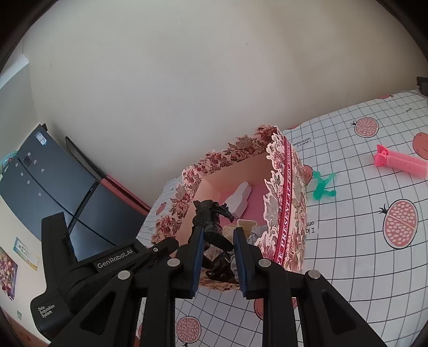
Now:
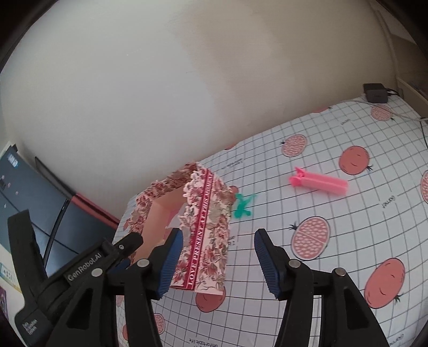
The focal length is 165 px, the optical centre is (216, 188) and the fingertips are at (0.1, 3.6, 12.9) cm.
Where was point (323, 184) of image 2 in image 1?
[408, 164]
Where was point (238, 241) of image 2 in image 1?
[319, 228]
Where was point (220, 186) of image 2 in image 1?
[297, 160]
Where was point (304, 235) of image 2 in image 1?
[395, 220]
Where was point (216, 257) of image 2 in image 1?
[298, 246]
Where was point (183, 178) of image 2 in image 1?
[251, 147]
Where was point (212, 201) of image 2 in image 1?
[294, 173]
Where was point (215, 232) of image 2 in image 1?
[298, 213]
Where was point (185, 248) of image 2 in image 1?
[274, 229]
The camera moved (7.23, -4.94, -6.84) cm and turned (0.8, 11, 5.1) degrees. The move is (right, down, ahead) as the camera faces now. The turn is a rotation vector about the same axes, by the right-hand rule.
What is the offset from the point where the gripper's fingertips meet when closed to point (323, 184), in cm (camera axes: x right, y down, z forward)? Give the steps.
Match in image 1: (408, 164)
Lens distortion: too large to triangulate
Depth ~ 22.4 cm
Right of the camera ~ 17.1 cm
Down from the camera ~ -0.6 cm
Offset = (right, down, depth) - fingertips = (17.1, -0.6, 22.4) - (0.1, 3.6, 12.9) = (17.0, -4.2, 9.5) cm
Would closing now pinch that exact spot? no
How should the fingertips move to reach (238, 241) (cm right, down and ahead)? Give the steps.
Match in image 1: (319, 228)
Lens distortion: too large to triangulate
Depth ~ 29.2 cm
Right of the camera ~ 4.1 cm
Down from the camera ~ 9.9 cm
Offset = (right, down, depth) - fingertips = (4.1, 9.9, 29.2) - (0.1, 3.6, 12.9) = (4.0, 6.3, 16.3) cm
Would closing now pinch that exact spot? no
